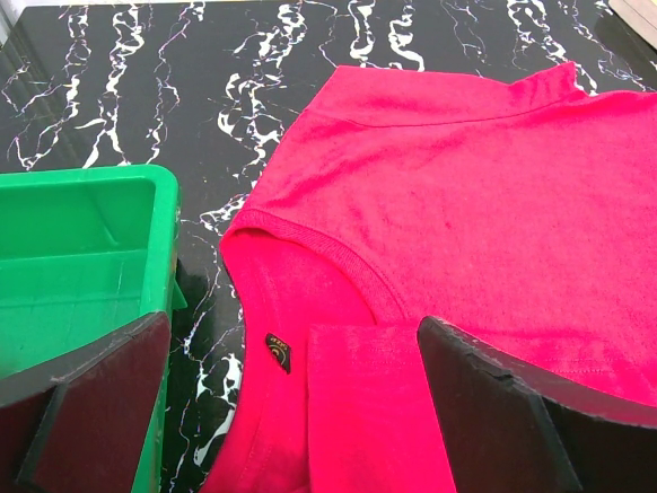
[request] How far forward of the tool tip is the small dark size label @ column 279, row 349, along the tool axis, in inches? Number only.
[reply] 1.6
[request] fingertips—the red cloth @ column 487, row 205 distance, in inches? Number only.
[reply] 8.2
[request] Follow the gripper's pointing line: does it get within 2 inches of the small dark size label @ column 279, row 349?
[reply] no
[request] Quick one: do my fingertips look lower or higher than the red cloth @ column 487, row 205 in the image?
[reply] lower
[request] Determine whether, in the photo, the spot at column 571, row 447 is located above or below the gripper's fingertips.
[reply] below
